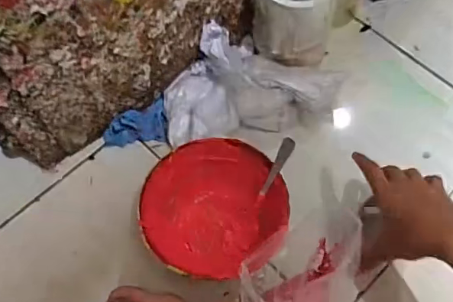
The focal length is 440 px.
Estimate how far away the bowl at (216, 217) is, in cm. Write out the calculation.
Edges: (138, 209), (289, 209)
Real span ≈ 19.2 cm
Apparent span = 289 − 138 = 151 px
Distance = focal length × real span ÷ apparent span = 440 × 19.2 ÷ 151 = 55.9 cm
